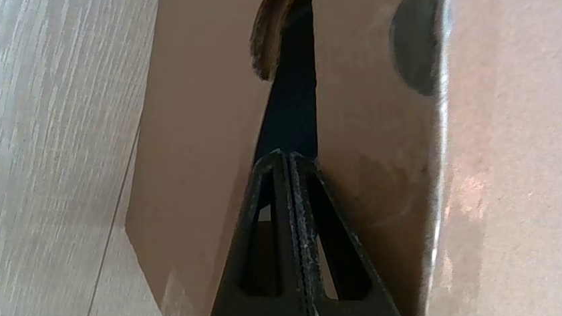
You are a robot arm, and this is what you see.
[request] closer to camera: the point at (59, 151) or the point at (127, 286)?
[reply] point at (59, 151)
[request] What distance separates the point at (95, 216) from the camera in meters? Digits only.
[reply] 0.287
[request] Is it the point at (83, 193) or the point at (0, 127) that's closer to the camera?
[reply] point at (0, 127)
[request] How far away from the viewer does the point at (36, 113) sit in meters? Digits only.
[reply] 0.242
[request] What depth does the camera see the point at (14, 137) at in meters? Digits only.
[reply] 0.241
[request] how far away is the point at (36, 113) from the point at (59, 151)
(in meters) Digits only.
[reply] 0.028
